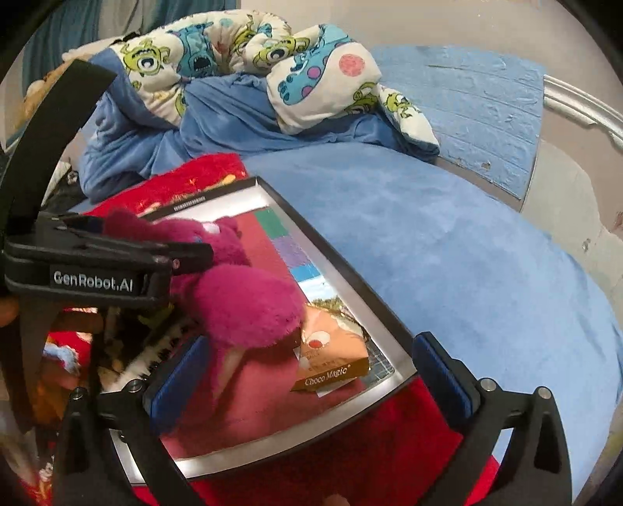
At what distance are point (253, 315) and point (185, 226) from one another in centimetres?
9.6

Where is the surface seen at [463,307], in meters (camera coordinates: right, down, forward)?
(0.145, 0.041, 0.191)

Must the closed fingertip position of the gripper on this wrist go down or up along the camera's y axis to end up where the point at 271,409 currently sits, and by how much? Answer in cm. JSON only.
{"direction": "down", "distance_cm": 5.1}

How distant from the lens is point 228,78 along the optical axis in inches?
23.01

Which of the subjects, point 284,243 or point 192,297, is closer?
point 192,297

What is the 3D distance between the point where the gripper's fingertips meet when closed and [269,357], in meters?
0.045

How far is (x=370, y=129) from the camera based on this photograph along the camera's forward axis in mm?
644

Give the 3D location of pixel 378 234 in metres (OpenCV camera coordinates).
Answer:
(0.084, -0.037, 0.283)

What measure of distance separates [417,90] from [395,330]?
82.3cm

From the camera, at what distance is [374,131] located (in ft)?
2.106

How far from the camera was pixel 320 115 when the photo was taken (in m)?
0.593

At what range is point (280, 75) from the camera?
54.9cm

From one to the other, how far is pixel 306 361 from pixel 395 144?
2.349 feet

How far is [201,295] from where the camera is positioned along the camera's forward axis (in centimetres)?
12.5

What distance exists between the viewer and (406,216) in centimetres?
31.3

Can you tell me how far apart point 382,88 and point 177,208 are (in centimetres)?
76.5

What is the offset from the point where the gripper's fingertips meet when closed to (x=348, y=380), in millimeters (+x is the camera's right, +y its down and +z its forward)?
(23, 35, 5)

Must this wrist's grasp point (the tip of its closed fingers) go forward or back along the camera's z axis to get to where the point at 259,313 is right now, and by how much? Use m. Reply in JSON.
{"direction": "back", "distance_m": 0.019}

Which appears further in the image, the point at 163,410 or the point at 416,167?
the point at 416,167

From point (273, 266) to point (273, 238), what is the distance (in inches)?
1.74

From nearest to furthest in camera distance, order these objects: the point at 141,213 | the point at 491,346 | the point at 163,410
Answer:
the point at 163,410, the point at 491,346, the point at 141,213

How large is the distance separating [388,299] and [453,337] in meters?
0.069

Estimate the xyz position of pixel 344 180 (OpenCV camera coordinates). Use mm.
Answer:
(63, -153, 416)

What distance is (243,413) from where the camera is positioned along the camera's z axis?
12.2 cm

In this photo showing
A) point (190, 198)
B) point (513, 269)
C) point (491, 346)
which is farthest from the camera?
point (190, 198)

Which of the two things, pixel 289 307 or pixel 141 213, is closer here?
pixel 289 307

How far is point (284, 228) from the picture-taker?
26.3 cm
